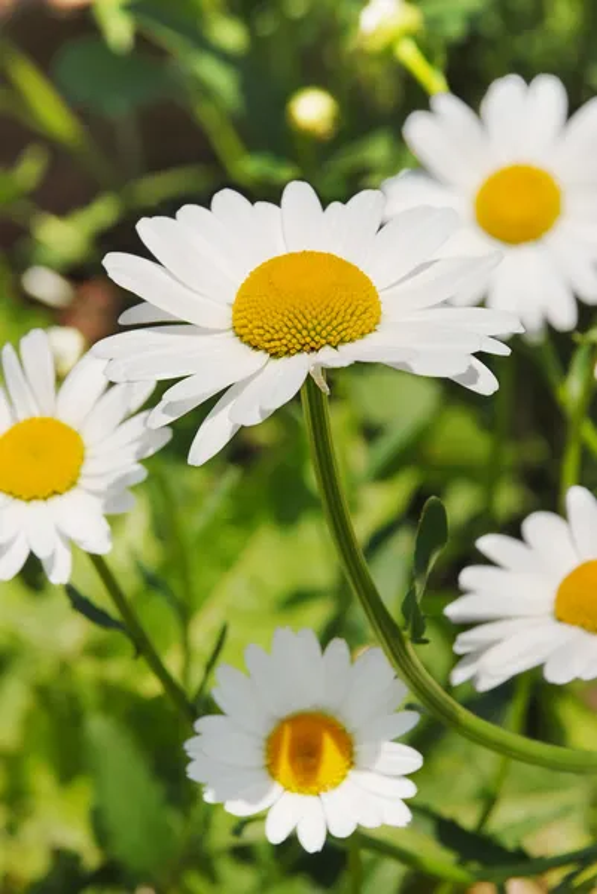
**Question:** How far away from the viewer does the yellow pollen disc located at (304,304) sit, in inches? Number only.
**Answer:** 10.9

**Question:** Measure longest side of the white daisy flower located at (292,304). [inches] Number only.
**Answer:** 2.4

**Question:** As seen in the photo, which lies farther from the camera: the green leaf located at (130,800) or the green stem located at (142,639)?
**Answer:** green leaf

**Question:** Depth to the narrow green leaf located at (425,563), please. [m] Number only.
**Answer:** 0.290

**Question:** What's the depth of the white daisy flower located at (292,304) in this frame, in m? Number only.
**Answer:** 0.278

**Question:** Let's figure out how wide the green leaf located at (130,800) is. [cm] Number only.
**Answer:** 1.5

